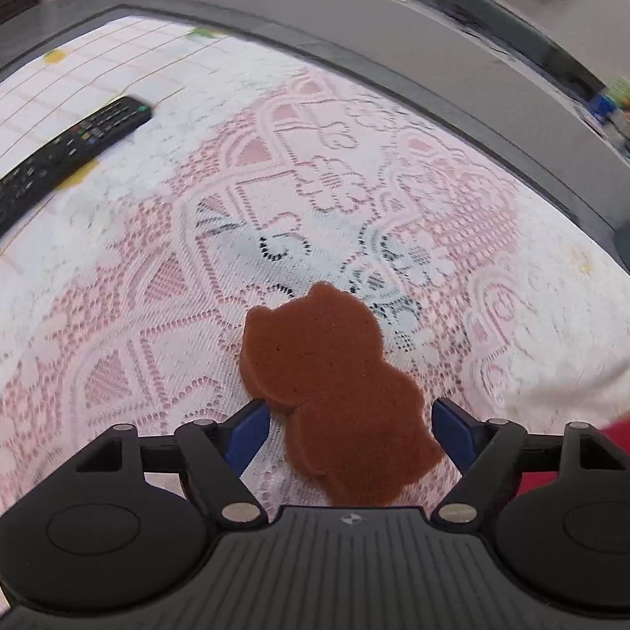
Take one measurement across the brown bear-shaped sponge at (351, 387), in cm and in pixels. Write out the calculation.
Real size: about 6.3 cm
Edges: (284, 427), (391, 364)
Apparent size = sqrt((391 - 284)^2 + (427 - 364)^2) = 124 px
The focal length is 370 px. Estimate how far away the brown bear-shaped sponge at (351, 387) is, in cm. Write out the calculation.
Depth = focal length * real size / apparent size = 370 * 6.3 / 124 = 18.8 cm
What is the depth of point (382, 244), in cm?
26.6
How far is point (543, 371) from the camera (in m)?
0.28
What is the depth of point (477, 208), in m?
0.33
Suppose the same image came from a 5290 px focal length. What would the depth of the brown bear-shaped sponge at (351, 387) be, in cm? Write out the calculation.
Depth = focal length * real size / apparent size = 5290 * 6.3 / 124 = 268.8 cm
